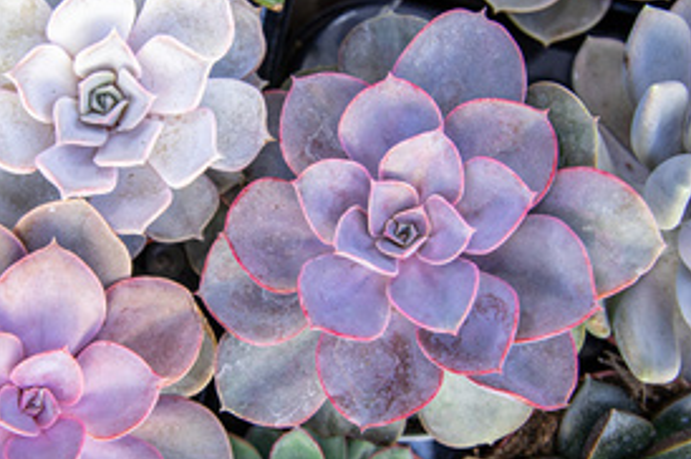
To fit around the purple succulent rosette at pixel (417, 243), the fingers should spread 0.108 m.
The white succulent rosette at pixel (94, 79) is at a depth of 0.274 m.
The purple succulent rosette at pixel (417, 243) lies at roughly 0.263 m from the camera.
